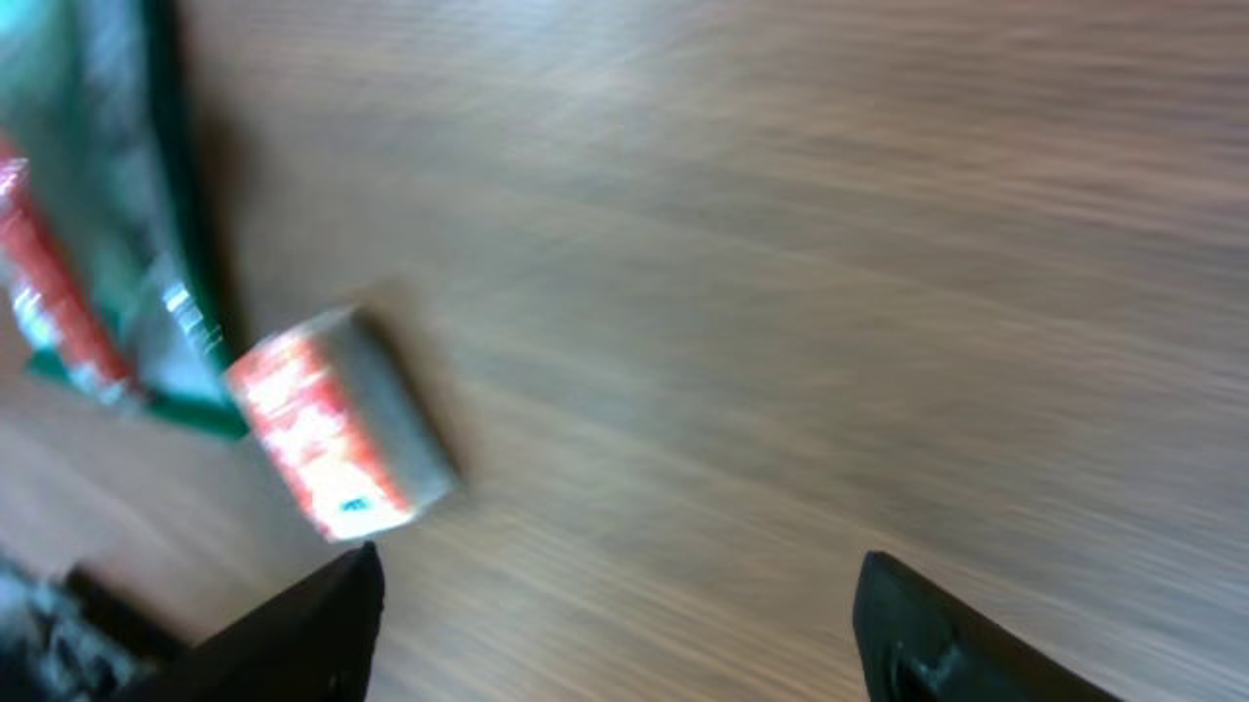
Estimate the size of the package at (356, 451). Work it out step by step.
True span ≈ 7.3 cm
Endpoints: (284, 331), (399, 523)
Span in pixels = √((399 − 284)² + (523 − 331)²) = 224 px
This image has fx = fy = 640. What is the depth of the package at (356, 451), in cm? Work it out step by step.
Distance = focal length × true span / span in pixels = 640 × 7.3 / 224 = 20.9 cm
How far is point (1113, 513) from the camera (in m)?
0.132
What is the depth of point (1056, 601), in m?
0.144
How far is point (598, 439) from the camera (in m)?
0.190
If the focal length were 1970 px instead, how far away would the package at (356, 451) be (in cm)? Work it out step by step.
Distance = focal length × true span / span in pixels = 1970 × 7.3 / 224 = 64.2 cm
